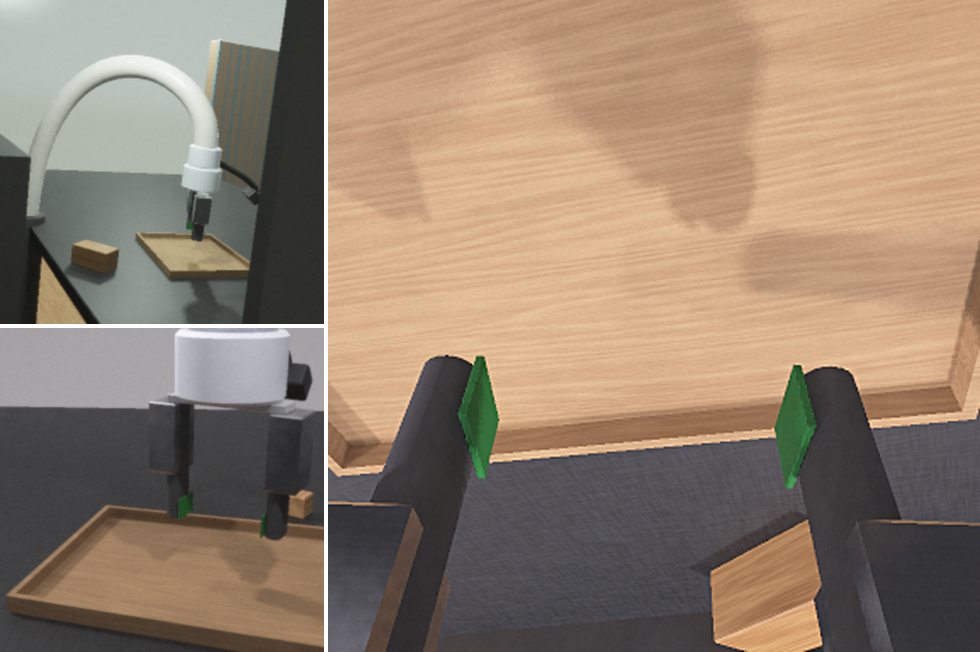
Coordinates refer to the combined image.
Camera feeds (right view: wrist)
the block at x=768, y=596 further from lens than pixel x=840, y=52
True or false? true
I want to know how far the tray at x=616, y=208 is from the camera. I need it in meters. about 0.167 m
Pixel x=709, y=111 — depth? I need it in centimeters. about 14.7 cm
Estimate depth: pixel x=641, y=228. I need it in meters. about 0.172 m
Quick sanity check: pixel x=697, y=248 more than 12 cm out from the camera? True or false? true
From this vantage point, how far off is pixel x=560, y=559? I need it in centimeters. about 33.7 cm
